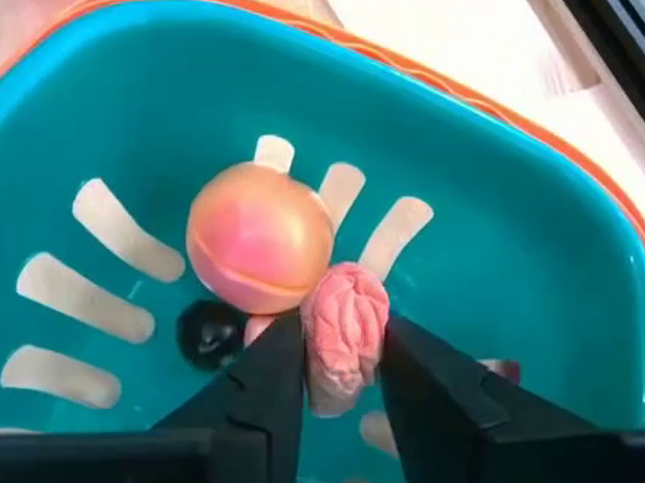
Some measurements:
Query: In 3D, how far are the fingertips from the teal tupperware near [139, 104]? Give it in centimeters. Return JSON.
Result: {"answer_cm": 9.6}
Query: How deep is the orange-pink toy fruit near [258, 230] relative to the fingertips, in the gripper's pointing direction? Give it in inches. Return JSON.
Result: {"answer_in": 2.0}
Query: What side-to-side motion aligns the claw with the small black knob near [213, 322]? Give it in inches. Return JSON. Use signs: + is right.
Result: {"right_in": -1.7}
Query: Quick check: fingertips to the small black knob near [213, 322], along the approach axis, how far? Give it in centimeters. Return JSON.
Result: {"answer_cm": 5.4}
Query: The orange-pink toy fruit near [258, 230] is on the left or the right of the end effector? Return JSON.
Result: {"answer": "left"}
